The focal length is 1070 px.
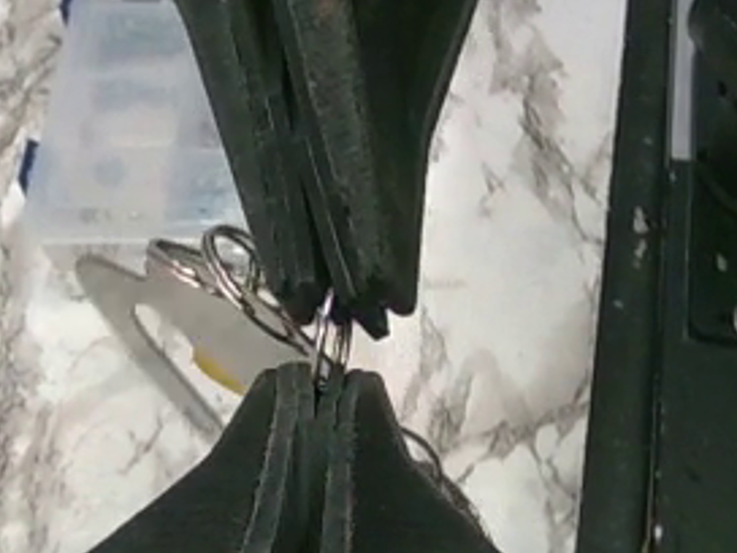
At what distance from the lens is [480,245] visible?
1.753 feet

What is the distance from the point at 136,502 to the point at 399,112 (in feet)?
1.142

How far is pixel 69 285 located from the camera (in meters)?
0.524

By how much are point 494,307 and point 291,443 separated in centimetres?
40.2

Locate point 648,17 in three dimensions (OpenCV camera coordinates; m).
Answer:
(0.166, -0.153, 0.624)

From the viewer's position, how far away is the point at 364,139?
0.439 ft

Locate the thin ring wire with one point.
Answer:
(323, 372)

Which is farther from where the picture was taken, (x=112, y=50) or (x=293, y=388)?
(x=112, y=50)

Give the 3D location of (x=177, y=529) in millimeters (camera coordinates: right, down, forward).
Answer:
(-16, 22, 91)

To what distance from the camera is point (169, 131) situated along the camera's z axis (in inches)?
21.04

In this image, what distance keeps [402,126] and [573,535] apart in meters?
0.336

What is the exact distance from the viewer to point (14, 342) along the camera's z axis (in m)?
0.506

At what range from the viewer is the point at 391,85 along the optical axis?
0.495ft

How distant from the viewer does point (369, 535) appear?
8.9 centimetres

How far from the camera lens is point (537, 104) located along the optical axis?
586mm

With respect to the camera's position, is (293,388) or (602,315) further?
(602,315)

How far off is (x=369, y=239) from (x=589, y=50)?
0.507m

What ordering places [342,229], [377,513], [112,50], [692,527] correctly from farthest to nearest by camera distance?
[112,50] → [692,527] → [342,229] → [377,513]
